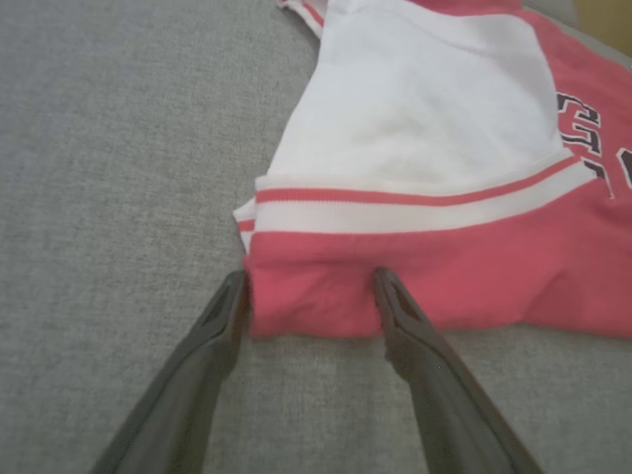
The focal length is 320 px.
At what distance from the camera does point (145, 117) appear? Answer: About 0.114 m.
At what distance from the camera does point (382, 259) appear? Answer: About 0.105 m.
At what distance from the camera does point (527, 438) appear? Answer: About 0.110 m.
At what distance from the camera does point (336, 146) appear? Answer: About 0.115 m.
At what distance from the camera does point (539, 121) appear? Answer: About 0.144 m.
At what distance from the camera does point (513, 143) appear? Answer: About 0.137 m.
